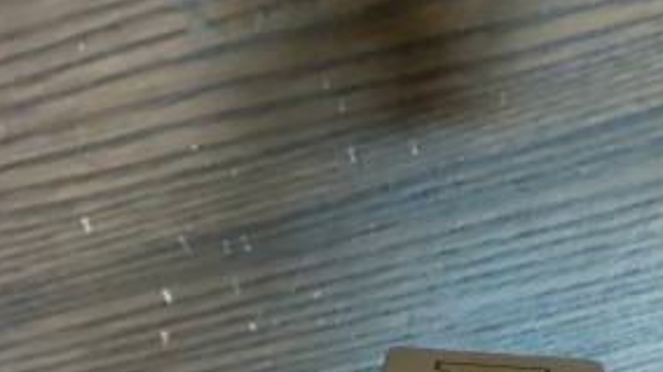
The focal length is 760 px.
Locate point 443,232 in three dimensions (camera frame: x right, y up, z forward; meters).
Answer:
(0.024, -0.010, 0.161)

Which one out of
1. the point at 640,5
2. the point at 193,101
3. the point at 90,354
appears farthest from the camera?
the point at 90,354

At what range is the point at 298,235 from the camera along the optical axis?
16.6 centimetres

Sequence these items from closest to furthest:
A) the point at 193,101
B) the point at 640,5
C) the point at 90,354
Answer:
1. the point at 640,5
2. the point at 193,101
3. the point at 90,354

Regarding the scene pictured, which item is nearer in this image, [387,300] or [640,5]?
[640,5]

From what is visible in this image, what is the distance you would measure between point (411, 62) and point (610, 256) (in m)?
0.06

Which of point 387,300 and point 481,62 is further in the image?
point 387,300

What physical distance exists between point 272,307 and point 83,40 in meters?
0.07

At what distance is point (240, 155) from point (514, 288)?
65 mm

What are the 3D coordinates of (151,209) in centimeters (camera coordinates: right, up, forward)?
(-3.7, -0.5, 16.8)

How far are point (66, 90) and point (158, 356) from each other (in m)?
0.06

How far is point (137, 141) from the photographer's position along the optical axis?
0.534 ft

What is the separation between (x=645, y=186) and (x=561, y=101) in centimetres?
2.6

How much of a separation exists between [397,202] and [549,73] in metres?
0.04

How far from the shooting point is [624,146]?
14.8cm

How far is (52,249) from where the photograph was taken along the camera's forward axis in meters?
0.17

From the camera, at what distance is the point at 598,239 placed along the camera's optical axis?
15.6cm

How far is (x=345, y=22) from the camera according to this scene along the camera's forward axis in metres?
0.15

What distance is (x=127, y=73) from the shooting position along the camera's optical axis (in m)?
0.16

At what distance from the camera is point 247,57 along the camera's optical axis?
153 mm

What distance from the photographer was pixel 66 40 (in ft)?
0.52

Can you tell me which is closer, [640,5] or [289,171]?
[640,5]

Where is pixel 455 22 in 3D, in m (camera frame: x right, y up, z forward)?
(0.024, 0.031, 0.144)
